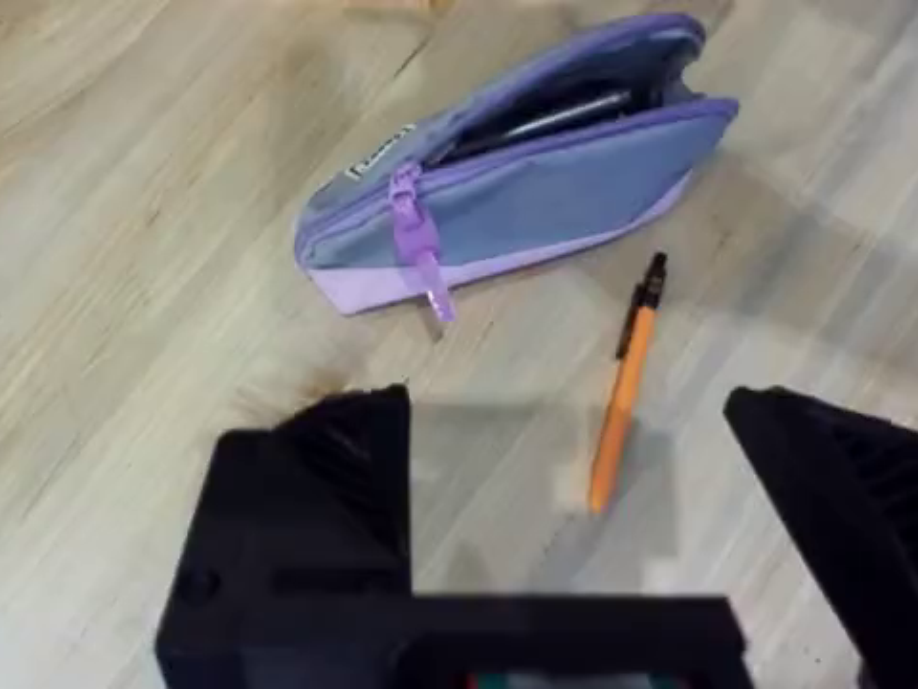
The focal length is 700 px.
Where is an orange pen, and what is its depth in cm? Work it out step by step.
Position in the image: (649, 293)
Opposite edges: (593, 512), (658, 252)
Size in pixels = sqrt((658 - 593)^2 + (512 - 252)^2) = 268 px
True size ≈ 14.8 cm
Depth = focal length * true size / size in pixels = 700 * 14.8 / 268 = 38.7 cm
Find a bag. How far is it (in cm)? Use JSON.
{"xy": [517, 180], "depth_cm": 30.7}
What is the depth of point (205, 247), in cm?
39.5
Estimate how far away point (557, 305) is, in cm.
39.1
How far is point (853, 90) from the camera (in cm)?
41.6
